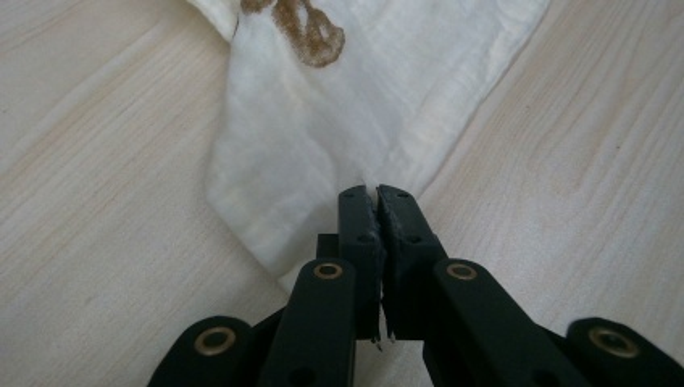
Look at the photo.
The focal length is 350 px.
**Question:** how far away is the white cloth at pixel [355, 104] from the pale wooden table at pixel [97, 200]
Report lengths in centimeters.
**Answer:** 9.0 cm

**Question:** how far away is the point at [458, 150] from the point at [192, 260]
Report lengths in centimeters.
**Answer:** 9.8 cm

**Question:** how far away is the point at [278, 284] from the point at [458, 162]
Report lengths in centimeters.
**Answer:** 7.5 cm

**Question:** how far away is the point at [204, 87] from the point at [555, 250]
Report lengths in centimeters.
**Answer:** 13.7 cm

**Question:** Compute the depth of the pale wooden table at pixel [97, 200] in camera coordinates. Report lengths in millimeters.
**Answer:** 113 mm

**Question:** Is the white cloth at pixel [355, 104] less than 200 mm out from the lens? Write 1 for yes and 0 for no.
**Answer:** 1

